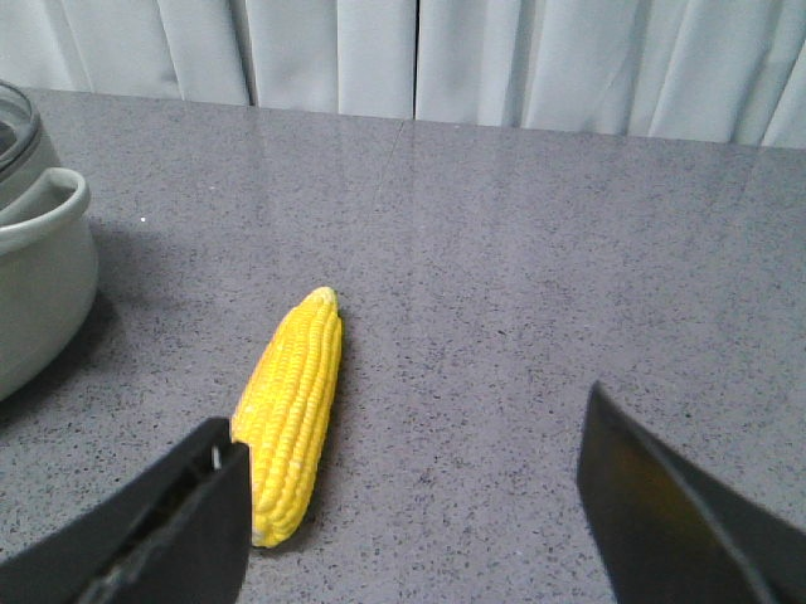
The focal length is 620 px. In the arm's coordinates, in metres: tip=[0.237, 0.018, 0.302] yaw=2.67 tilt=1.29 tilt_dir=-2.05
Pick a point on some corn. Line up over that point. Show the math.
Corn: pixel (281, 415)
Going straight down, the gripper lands: below the image
Offset right in the image ≈ -0.066 m
Offset up in the image ≈ 0.140 m
Image right, in the arm's axes = (cos(yaw), sin(yaw)) = (cos(2.67), sin(2.67)) = (-0.891, 0.454)
Image up, in the arm's axes = (-sin(yaw), cos(yaw)) = (-0.454, -0.891)
Move = offset right * image right + offset up * image up = -0.066 * (-0.891, 0.454) + 0.140 * (-0.454, -0.891) = (-0.005, -0.155) m
Target = tip + move = (0.237, 0.018) + (-0.005, -0.155) = (0.232, -0.137) m
Length of the move = sqrt((-0.005)^2 + (-0.155)^2) = 0.155 m
Lined up before moving (within 0.02 m)? 0.155 >= 0.02, so no
